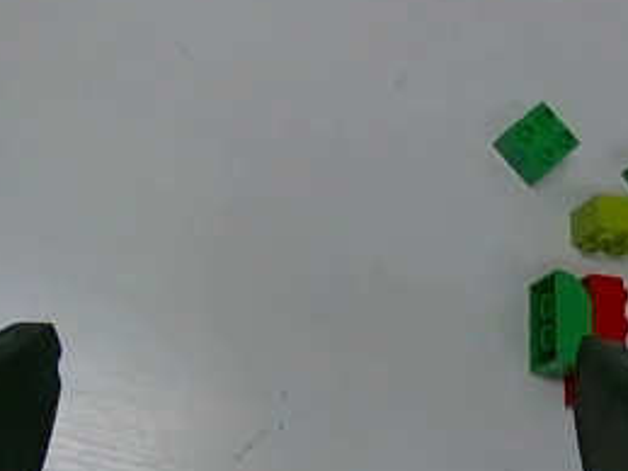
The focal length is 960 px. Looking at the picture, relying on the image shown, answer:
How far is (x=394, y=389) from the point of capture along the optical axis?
1.520 feet

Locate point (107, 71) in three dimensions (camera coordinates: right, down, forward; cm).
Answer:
(-10.3, -8.2, 48.2)

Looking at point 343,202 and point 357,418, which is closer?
point 357,418

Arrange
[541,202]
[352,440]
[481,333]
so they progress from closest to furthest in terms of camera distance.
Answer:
[352,440], [481,333], [541,202]

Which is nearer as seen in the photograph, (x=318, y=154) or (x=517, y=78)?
(x=318, y=154)

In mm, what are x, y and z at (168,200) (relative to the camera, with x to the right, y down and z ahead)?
(-70, -17, 468)

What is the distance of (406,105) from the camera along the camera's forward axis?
0.515 metres

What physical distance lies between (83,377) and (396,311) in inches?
6.04

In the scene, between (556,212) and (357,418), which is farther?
(556,212)

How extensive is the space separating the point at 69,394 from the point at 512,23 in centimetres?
31.9

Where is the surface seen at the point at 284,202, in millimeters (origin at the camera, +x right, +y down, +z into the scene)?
(-14, -16, 481)

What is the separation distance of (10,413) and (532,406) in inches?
15.06

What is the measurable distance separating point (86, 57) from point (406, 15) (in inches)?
6.95

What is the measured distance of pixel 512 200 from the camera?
0.511 m

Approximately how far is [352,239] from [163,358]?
0.367 feet

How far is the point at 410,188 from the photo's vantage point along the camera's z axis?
499 mm

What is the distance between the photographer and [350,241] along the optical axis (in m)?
0.482

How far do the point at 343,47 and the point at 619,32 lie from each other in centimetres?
17.5

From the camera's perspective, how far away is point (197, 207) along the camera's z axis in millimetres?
470

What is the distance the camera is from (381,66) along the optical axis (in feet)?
1.701

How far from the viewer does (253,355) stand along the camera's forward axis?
453 millimetres

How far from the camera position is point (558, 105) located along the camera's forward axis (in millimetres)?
537

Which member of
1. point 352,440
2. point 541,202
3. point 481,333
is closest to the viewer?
point 352,440
